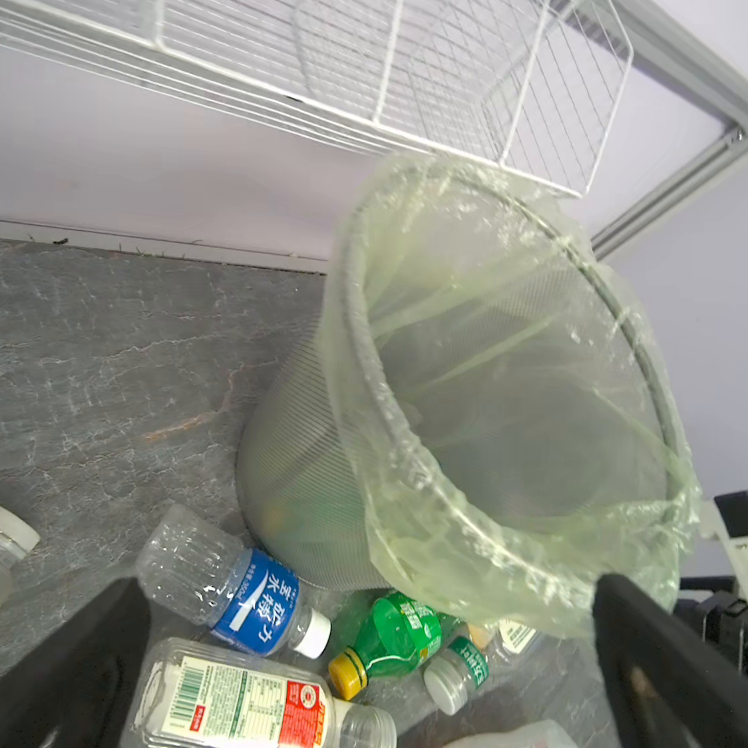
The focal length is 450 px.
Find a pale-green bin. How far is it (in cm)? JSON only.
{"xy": [474, 371], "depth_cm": 42.8}
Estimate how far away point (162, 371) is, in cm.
44.4
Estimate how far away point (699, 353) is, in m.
0.68
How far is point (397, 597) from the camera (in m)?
0.41
